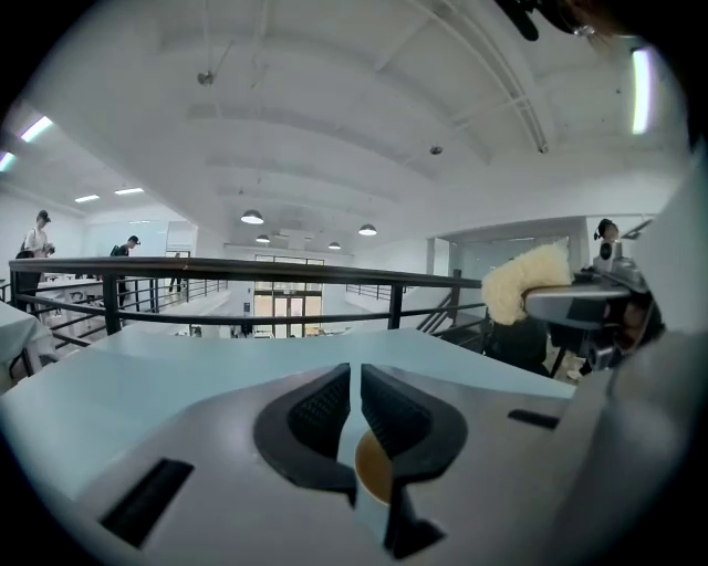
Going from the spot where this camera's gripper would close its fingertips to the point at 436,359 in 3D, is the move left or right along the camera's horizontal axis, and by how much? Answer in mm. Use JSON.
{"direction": "right", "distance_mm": 248}

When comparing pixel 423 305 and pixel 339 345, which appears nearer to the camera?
pixel 339 345

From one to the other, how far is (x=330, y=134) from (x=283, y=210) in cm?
340.4

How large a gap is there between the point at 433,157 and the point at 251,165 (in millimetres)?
4201

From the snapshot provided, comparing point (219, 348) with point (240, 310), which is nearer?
point (219, 348)

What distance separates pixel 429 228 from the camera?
13.764ft

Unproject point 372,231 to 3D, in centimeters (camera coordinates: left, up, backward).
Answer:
(-52.8, 142.8, -453.6)

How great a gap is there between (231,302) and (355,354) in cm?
782.3

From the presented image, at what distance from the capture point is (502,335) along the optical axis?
101.1cm

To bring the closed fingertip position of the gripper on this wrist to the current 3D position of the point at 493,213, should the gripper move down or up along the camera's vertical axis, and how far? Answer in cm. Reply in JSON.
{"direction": "up", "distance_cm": 147.8}

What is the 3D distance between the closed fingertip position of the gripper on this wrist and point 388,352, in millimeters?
459

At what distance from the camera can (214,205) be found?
3918mm

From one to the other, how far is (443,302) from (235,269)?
381.6 cm

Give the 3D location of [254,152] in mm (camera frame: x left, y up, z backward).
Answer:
(2168, 2898, -2835)

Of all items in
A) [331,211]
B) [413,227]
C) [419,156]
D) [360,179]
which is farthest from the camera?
[331,211]

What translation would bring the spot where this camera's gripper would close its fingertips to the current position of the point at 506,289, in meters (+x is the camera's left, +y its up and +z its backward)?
(-0.124, 0.048, -0.006)

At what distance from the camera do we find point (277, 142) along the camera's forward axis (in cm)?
268.7

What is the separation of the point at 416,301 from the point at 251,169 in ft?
16.219

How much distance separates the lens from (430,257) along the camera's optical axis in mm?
4428

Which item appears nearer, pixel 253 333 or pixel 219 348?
pixel 219 348

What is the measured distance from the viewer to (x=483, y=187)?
275.4 centimetres

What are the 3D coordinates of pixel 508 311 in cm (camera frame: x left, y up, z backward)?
(-13.5, -2.5, -11.5)

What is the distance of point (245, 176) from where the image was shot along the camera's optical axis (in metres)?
3.501

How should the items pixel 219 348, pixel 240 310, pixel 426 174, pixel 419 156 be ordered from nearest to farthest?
pixel 219 348, pixel 419 156, pixel 426 174, pixel 240 310

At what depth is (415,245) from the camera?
4716mm

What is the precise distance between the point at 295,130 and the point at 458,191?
3.736 metres

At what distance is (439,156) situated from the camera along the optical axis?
9.414ft
